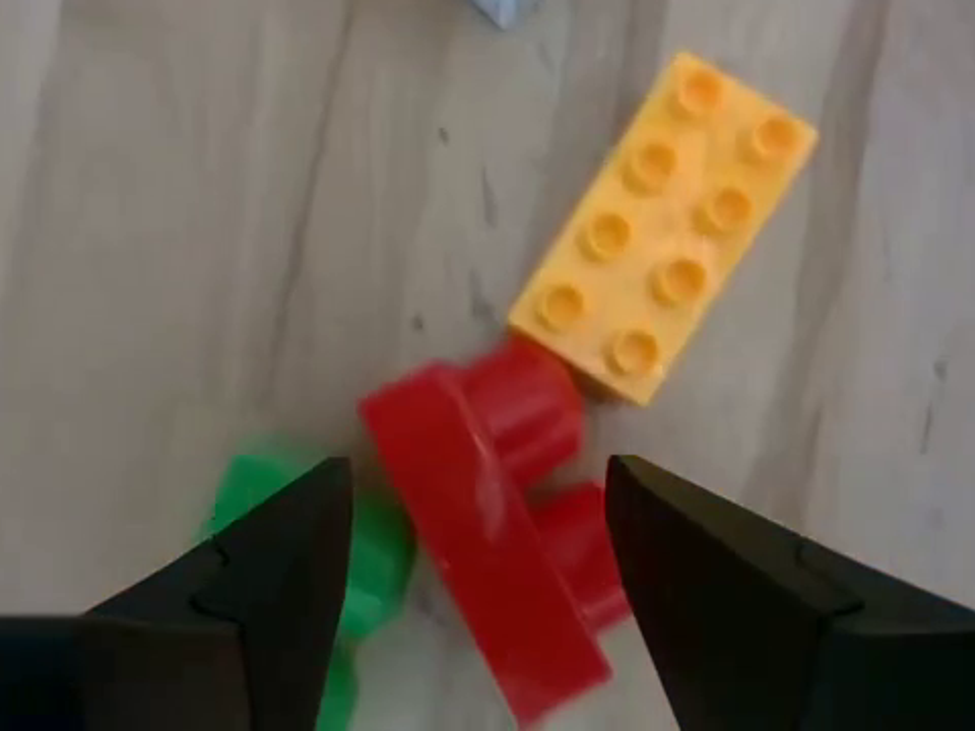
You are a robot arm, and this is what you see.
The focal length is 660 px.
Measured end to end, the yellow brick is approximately 6.2 centimetres.
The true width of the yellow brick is 3.1 centimetres.
